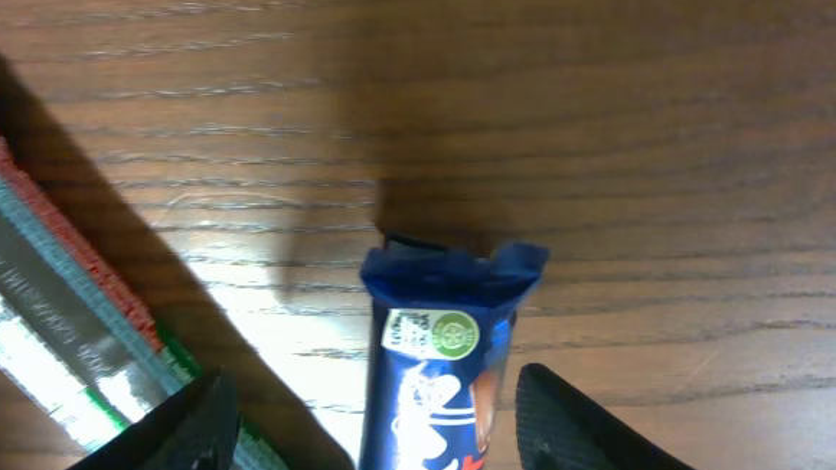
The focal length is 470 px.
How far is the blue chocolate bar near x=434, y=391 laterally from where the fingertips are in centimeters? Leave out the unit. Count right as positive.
1.4
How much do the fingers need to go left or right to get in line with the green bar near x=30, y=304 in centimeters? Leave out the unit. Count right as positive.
-7.1
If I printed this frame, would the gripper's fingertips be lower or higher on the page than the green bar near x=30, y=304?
lower
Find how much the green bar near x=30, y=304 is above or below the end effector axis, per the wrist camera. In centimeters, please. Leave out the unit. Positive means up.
1.6
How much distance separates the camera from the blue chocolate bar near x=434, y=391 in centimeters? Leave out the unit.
10.1
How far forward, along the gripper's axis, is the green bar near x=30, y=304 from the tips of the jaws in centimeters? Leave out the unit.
1.0
